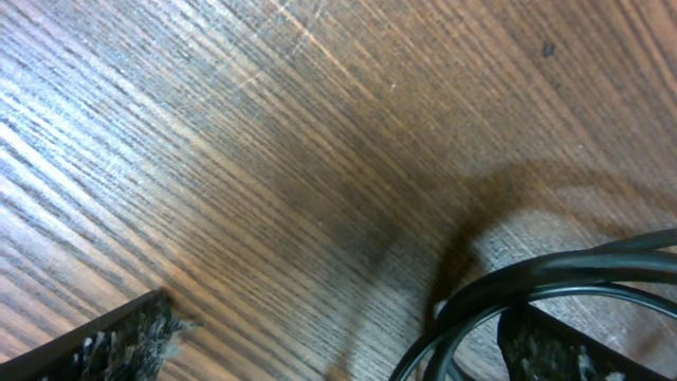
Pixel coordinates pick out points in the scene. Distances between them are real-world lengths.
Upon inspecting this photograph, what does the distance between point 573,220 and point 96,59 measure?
0.130 metres

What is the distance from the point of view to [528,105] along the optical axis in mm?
87

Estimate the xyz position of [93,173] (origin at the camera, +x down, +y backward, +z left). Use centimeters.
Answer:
(-0.5, -8.5, 6.2)

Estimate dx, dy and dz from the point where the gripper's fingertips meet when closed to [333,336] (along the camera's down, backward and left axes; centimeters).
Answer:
(1.1, -1.0, 0.1)

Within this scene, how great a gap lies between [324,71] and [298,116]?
0.012m

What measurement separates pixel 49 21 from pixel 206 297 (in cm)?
7.6

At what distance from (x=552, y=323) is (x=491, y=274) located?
0.023m

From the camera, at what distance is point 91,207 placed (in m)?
0.088

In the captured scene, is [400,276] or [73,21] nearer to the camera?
[73,21]

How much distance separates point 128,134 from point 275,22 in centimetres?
4.5

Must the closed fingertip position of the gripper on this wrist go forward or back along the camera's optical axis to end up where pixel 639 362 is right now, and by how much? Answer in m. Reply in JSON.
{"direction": "forward", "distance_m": 0.021}

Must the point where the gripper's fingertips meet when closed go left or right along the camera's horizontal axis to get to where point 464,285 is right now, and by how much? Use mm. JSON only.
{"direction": "right", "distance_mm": 39}

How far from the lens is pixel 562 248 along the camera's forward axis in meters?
0.101

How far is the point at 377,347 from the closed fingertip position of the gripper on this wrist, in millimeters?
23

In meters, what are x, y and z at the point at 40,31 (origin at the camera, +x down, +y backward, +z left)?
(-0.035, -0.075, 0.066)

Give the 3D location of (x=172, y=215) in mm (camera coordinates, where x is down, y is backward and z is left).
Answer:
(6, -90, 44)

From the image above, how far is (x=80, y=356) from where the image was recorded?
0.063m

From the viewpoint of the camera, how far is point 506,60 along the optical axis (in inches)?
3.28

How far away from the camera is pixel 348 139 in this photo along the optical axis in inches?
3.41

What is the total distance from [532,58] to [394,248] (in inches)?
2.35

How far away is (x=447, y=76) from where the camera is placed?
0.084m

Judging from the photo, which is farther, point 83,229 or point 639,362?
point 639,362

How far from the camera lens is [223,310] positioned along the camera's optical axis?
0.327 ft

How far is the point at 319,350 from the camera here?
0.106 metres
